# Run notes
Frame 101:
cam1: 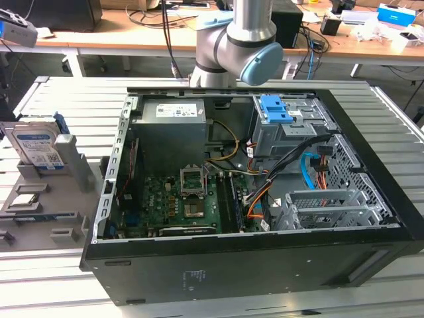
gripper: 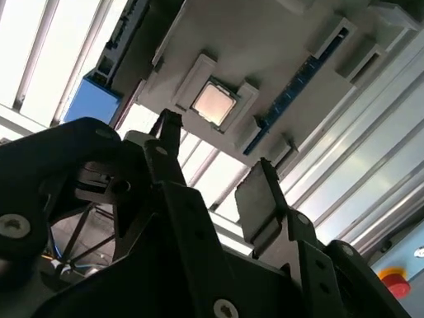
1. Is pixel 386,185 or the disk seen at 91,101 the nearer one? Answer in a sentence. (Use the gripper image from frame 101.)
Depth-wise, of pixel 386,185 and the disk seen at 91,101, the nearer is the disk seen at 91,101.
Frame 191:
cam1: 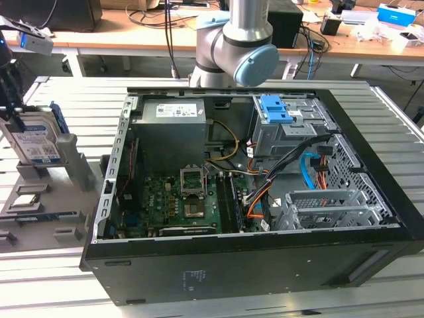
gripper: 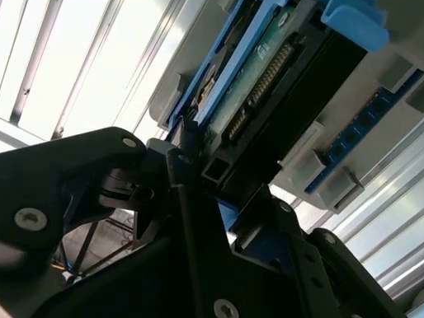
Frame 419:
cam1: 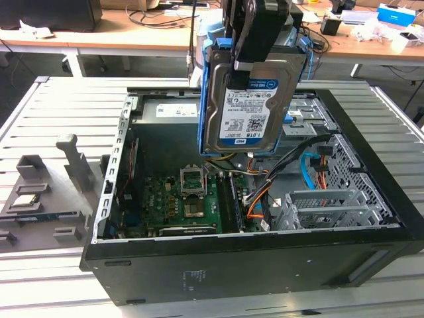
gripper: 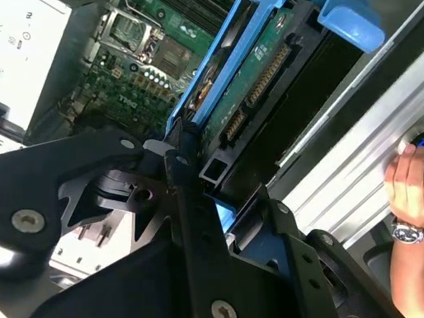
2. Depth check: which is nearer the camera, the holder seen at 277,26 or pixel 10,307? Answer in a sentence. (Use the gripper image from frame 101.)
Comparing the holder seen at 277,26 with pixel 10,307, the nearer to the camera is pixel 10,307.
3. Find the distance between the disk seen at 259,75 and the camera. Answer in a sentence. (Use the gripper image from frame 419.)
The disk seen at 259,75 lies at roughly 119 millimeters from the camera.
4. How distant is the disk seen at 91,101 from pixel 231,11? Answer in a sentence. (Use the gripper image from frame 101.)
Going straight from pixel 231,11 to the disk seen at 91,101 covers 172 millimeters.
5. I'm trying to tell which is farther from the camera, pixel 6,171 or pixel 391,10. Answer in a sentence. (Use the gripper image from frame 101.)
Of the two, pixel 6,171 and pixel 391,10, the farther is pixel 391,10.
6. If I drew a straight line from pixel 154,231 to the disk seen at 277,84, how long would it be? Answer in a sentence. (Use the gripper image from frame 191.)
Pixel 154,231 and the disk seen at 277,84 are 59 millimeters apart.
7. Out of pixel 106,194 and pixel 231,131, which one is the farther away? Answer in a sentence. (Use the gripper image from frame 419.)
Of pixel 106,194 and pixel 231,131, the one with the larger depth is pixel 231,131.
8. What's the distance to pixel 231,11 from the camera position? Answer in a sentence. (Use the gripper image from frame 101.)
In camera coordinates, pixel 231,11 has a depth of 280 millimeters.
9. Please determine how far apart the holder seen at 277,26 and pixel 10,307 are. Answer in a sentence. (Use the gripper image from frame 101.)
The straight-line distance between the holder seen at 277,26 and pixel 10,307 is 286 millimeters.
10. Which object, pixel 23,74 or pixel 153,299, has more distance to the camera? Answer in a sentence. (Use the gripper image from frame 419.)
Looking at pixel 23,74 and pixel 153,299, the one further back is pixel 23,74.
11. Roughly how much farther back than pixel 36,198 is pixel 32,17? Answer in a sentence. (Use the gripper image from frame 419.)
How much farther pixel 32,17 is than pixel 36,198 from the camera: 196 millimeters.
